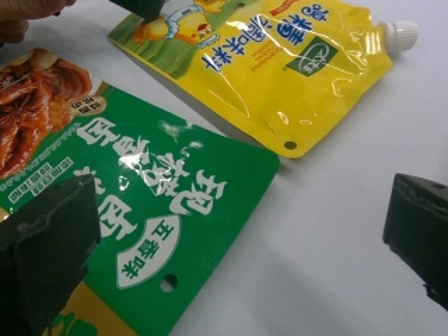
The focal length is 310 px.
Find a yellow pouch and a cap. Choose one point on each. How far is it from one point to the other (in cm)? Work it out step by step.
Yellow pouch: pixel (277, 60), depth ≈ 20.8 cm
Cap: pixel (399, 31), depth ≈ 20.5 cm
Difference in the image plane ≈ 8.5 cm
Depth difference = 20.8 − 20.5 = 0.3 cm
Distance = √(difference in the image plane² + depth difference²) = √(8.5² + 0.3²) = 8.5 cm
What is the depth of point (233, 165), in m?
0.163
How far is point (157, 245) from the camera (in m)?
0.145
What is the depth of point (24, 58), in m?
0.242
